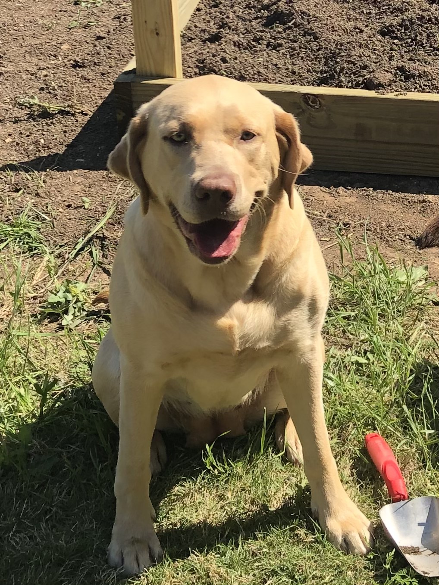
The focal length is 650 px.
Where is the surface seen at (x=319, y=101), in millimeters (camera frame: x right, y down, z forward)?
(597, -1140, 3879)

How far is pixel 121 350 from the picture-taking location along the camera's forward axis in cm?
216

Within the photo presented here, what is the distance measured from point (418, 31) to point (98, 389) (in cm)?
336

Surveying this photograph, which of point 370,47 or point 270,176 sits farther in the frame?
point 370,47

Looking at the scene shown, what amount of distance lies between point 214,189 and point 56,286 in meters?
1.91

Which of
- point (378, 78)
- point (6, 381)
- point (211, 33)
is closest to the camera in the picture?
point (6, 381)

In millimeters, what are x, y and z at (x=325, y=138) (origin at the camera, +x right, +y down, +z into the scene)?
(650, -940, 3979)

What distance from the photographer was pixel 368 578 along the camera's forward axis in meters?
2.26

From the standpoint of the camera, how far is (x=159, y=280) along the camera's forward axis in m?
2.09

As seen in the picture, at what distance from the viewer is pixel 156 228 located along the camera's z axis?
6.93 feet

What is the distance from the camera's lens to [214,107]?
194 centimetres

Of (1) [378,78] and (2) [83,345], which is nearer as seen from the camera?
(2) [83,345]

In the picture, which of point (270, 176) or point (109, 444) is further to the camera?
point (109, 444)

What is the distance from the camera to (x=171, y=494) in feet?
8.57

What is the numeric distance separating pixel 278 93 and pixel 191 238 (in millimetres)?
2240

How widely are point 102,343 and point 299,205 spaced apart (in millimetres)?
989

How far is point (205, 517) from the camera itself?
8.25ft

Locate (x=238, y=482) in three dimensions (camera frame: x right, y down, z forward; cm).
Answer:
(8, 76, 261)

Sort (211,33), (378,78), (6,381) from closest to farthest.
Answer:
(6,381), (378,78), (211,33)

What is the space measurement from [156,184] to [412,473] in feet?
5.04

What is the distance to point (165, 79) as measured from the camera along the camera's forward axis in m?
4.02

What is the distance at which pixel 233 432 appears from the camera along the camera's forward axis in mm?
2748

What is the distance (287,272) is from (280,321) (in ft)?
0.53
